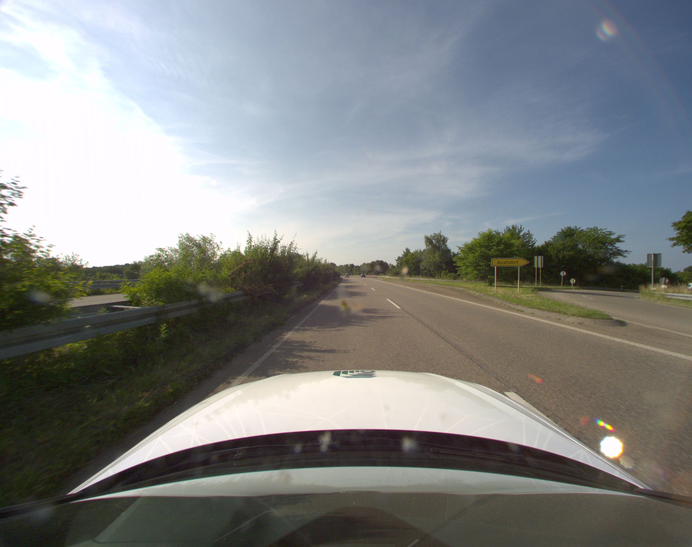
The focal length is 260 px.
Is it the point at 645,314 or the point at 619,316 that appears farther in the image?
the point at 645,314

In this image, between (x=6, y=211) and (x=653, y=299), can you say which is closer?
(x=6, y=211)

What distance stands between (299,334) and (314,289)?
13331 mm

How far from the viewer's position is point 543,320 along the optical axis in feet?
25.4

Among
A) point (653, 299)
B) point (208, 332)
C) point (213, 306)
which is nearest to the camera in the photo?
point (208, 332)

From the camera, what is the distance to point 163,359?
156 inches

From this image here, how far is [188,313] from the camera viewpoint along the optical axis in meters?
5.53

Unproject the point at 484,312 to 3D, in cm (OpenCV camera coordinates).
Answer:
(479, 145, 925)

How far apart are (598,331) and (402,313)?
17.2 feet

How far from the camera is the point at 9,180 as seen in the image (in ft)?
8.23

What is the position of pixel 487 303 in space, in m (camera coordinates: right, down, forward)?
(6.29, 1.42, 11.87)

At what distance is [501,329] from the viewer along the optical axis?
661 centimetres

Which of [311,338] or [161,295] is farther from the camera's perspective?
[311,338]

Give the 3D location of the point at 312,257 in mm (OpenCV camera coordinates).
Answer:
(-2845, -1034, 19303)

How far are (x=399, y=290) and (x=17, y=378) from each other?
66.8 ft

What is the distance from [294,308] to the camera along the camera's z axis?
10262 mm

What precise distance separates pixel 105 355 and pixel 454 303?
471 inches

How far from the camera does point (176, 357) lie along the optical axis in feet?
13.6

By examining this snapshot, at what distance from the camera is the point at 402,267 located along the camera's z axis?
70.2 metres

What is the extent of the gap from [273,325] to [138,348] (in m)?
3.48

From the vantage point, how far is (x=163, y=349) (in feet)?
14.0

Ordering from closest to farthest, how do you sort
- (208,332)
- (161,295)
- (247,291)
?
(161,295), (208,332), (247,291)

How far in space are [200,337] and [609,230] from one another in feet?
223
